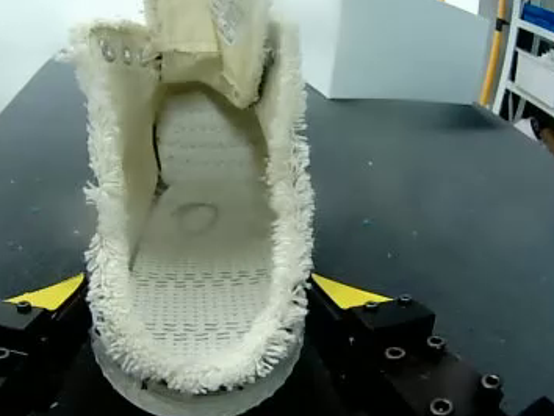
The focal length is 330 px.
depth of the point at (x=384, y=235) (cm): 18.3
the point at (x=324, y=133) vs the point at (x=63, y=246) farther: point at (x=324, y=133)
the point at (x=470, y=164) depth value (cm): 27.4
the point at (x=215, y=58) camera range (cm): 17.8
